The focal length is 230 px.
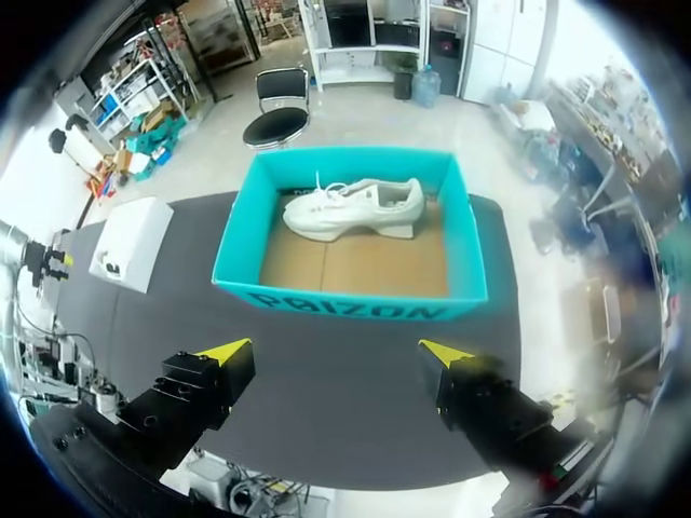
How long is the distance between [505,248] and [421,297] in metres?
0.254

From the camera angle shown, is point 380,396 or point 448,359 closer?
point 448,359

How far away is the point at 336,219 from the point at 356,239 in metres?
0.076

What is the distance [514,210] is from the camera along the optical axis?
1.282 m

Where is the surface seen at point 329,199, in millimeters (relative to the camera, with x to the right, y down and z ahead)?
(-17, -118, 419)

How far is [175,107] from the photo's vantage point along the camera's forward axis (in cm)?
203.1

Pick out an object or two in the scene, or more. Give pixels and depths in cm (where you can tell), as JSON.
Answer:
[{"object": "white box", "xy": [129, 243]}, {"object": "teal box", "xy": [347, 297], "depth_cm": 28.3}]

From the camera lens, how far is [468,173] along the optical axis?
4.740 ft

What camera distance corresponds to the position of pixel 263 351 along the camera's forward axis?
0.420 meters

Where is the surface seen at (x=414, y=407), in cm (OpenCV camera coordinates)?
(14.2, 27.3, 34.8)

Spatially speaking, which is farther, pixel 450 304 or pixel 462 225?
pixel 462 225

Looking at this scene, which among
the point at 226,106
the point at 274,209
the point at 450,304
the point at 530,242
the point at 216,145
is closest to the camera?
the point at 450,304

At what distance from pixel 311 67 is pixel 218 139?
53.58 inches

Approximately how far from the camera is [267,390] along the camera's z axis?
0.389m

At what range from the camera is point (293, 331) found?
16.92 inches

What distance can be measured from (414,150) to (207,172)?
2.110 m

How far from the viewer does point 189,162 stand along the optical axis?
6.429ft

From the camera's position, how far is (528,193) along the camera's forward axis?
1318 mm
